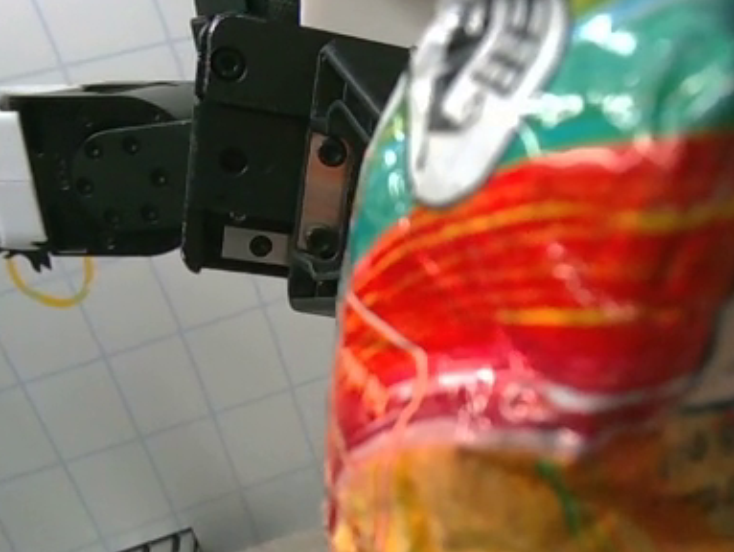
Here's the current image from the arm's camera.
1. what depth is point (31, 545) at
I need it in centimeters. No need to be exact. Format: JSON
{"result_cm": 74}
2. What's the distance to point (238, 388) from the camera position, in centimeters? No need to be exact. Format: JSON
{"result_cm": 73}
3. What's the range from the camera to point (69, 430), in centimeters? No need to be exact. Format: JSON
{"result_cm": 72}
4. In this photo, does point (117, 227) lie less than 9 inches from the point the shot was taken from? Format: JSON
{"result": false}
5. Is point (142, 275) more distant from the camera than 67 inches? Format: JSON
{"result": false}
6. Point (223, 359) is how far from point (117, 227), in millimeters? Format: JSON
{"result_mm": 456}
